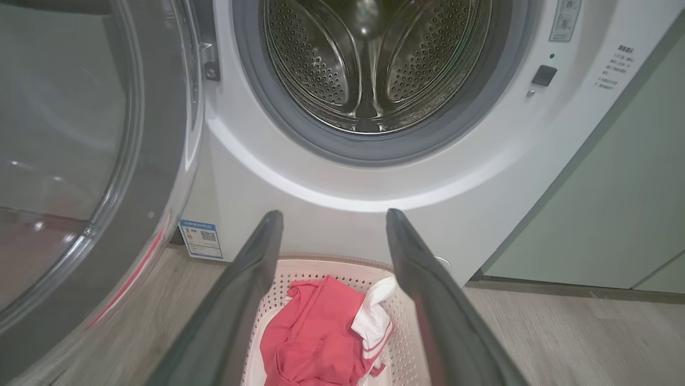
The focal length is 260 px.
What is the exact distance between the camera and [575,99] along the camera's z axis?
0.32 meters

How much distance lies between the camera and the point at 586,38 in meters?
0.28

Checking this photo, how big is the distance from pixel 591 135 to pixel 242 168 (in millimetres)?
532

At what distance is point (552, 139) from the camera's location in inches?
13.97

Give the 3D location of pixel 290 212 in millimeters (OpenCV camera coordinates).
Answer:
(-92, 16, 467)

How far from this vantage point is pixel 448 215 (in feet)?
1.50

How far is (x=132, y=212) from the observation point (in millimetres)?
239

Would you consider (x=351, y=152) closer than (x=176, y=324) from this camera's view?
Yes

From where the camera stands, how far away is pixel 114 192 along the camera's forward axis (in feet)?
0.76

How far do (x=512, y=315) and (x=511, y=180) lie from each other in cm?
42.8

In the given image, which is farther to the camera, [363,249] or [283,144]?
[363,249]

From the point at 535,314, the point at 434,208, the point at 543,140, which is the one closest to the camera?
the point at 543,140

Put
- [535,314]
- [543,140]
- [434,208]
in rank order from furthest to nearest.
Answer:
[535,314] → [434,208] → [543,140]

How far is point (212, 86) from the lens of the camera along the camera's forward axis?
34.7 cm

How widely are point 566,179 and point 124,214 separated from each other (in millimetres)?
598

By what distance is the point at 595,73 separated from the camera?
295mm

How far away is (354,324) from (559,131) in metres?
0.42

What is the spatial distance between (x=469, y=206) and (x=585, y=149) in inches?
7.43

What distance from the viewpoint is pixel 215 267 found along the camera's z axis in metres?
0.61

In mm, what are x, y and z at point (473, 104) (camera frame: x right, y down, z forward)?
(176, -133, 347)

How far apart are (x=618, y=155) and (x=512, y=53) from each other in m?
0.26

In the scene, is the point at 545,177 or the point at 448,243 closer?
the point at 545,177

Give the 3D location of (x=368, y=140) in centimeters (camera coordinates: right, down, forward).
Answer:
(4.1, -9.9, 41.2)
